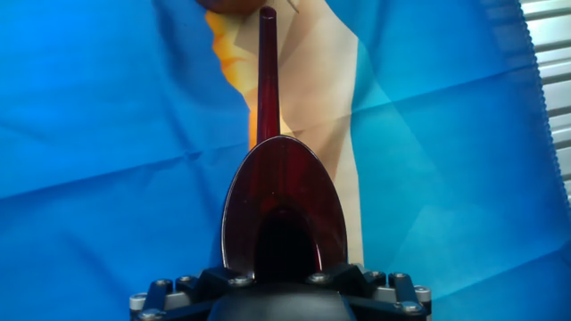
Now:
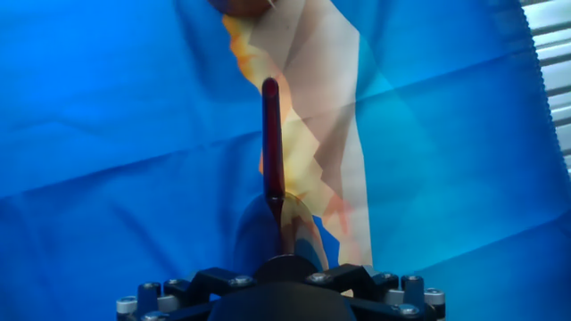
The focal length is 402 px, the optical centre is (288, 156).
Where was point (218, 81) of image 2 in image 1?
[197, 85]
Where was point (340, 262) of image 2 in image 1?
hidden
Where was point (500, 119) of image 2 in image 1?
[502, 139]
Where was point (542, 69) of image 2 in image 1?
[544, 87]
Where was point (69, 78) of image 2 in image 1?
[17, 73]
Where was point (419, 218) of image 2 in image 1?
[418, 245]
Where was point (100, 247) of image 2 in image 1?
[46, 278]
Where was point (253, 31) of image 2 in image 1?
[240, 30]
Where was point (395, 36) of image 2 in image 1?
[394, 45]
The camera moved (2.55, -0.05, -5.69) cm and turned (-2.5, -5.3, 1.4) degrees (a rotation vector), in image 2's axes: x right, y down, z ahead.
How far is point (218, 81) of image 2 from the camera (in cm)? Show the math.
Match in image 1: (197, 85)
Lens distortion: small
Corrected for the turn = (197, 85) rotated by (2.5, 5.3, -1.4) degrees = (233, 70)
Shift in x = 233 - 218 = 15 px
Pixels from centre = 233 - 288 = -55 px
Depth = (focal length * move right - pixels from centre * move ahead) / shift = (402 * 2.55 - (-55) * (-5.69)) / 15 = (1025.1 - 312.95) / 15 = 712.15 / 15 = 47.5 cm
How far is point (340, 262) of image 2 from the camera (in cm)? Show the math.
Match in image 1: hidden, so can't triangulate
Depth ≈ 48.4 cm
